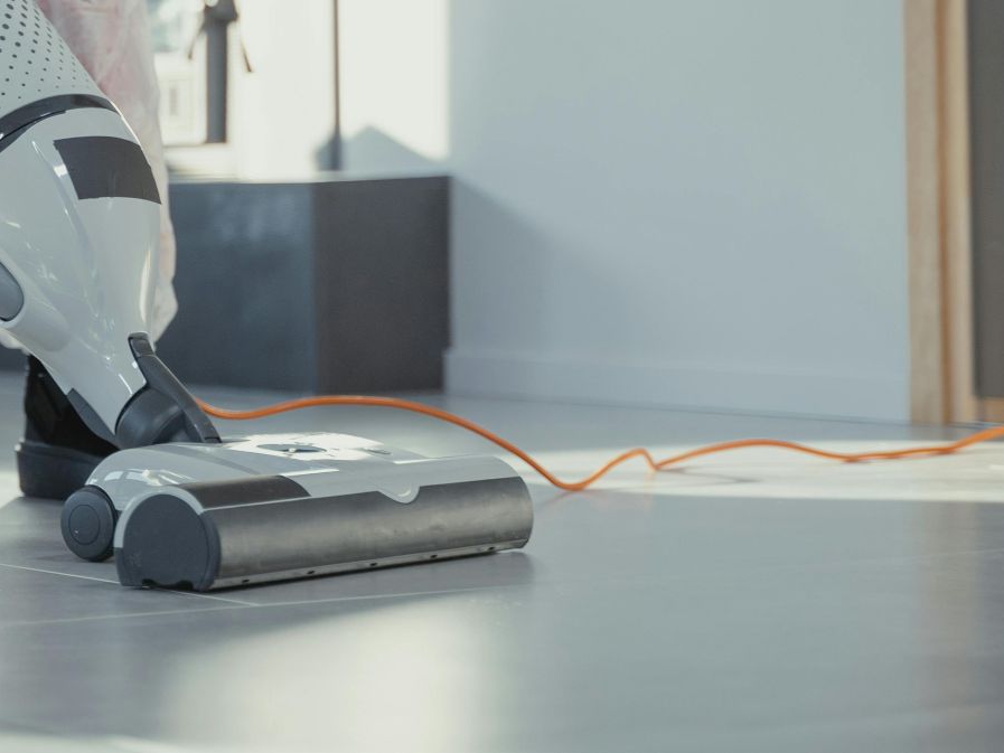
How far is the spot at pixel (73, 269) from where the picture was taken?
~2.61 m.
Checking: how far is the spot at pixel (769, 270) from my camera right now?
~4.17 m.
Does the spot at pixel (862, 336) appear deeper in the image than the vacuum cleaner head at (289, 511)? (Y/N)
Y.
